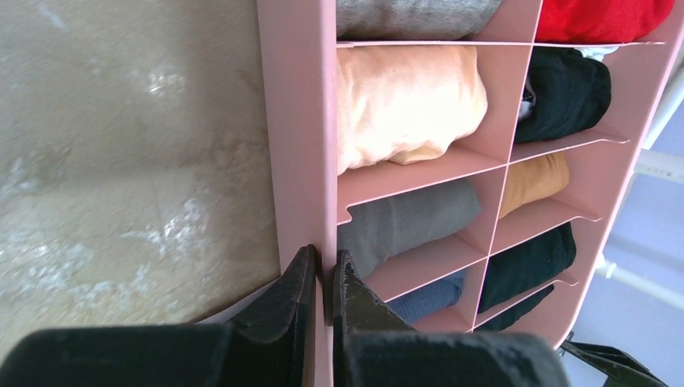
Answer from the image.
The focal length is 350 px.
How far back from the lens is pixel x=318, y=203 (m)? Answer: 0.128 m.
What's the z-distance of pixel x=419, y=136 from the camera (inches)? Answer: 6.9 in.
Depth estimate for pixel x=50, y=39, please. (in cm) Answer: 12.0 cm.
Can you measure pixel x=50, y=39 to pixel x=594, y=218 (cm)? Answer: 35.7 cm.
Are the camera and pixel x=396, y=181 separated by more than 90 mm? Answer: Yes.
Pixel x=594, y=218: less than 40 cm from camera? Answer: Yes.
